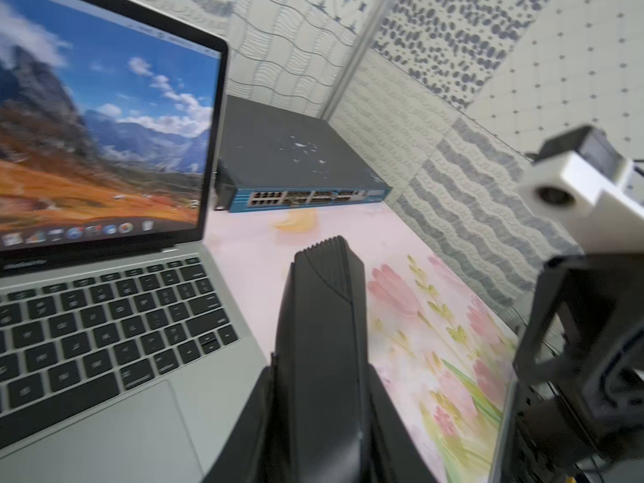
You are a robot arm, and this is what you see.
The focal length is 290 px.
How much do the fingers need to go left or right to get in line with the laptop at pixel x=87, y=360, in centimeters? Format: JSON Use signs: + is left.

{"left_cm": 17.0}

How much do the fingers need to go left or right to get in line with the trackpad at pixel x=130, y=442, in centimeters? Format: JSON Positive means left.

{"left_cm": 12.7}

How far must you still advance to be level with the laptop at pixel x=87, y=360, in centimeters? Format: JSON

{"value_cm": 8.5}

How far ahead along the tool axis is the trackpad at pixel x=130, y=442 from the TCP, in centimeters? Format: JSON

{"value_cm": 4.9}

